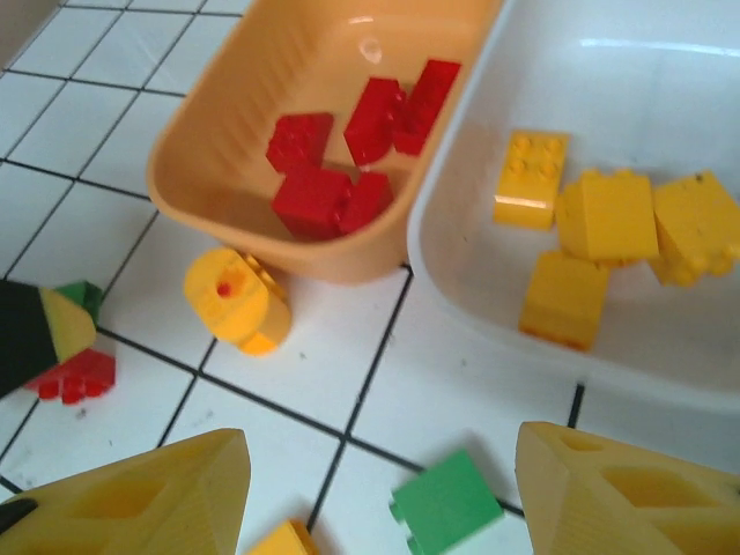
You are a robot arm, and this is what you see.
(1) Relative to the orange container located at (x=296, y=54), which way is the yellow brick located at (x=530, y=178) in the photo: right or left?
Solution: right
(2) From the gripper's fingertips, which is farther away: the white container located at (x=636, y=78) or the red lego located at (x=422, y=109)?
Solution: the white container
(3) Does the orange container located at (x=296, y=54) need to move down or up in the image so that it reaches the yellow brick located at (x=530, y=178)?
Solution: down
